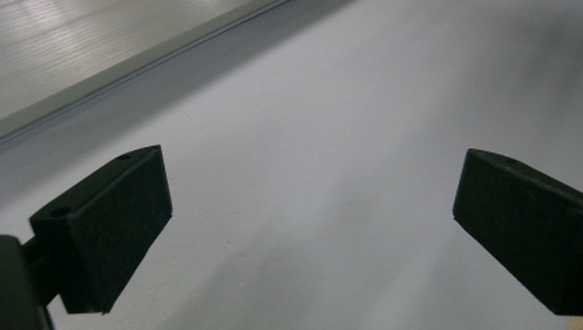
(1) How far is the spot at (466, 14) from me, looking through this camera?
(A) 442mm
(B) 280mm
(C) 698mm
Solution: B
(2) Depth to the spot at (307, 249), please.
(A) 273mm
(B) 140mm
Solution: B
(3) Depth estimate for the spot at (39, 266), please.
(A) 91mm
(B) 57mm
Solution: B
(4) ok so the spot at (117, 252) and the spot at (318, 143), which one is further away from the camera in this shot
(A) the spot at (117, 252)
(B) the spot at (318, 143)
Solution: B
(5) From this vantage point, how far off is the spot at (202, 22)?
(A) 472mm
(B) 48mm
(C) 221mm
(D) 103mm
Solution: C
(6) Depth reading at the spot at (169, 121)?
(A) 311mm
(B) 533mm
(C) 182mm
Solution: C
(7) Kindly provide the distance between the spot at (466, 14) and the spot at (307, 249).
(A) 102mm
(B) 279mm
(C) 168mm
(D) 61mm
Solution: B
